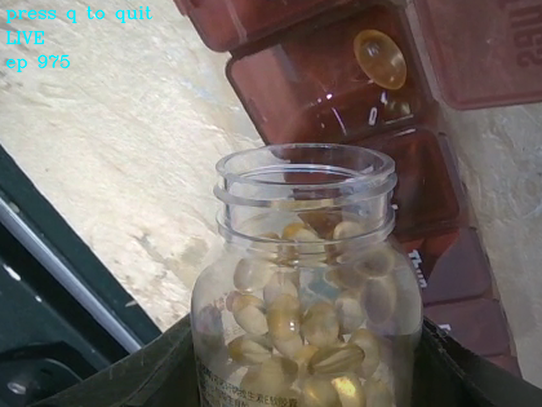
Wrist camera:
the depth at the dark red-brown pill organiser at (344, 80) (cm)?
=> 10.4 cm
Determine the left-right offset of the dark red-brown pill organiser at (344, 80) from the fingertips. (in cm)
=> right 0.7 cm
